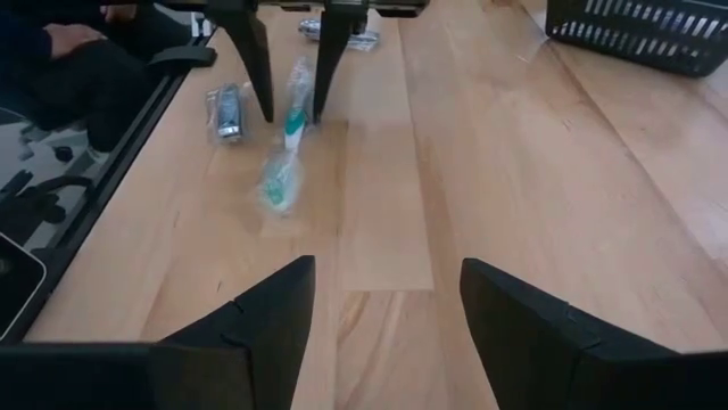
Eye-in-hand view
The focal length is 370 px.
**how much do we translate the arm in the plane perpendicular to the gripper's axis to target the handle at [292, 89]
[A] right by 6.7 centimetres, then down by 3.9 centimetres
[B] left by 6.7 centimetres, then down by 3.9 centimetres
[C] left by 6.7 centimetres, then up by 3.9 centimetres
[D] right by 6.7 centimetres, then up by 3.9 centimetres**
C

**11 centimetres forward along the gripper axis — would that still leave it short of the handle at [292, 89]?
[A] No
[B] Yes**
B

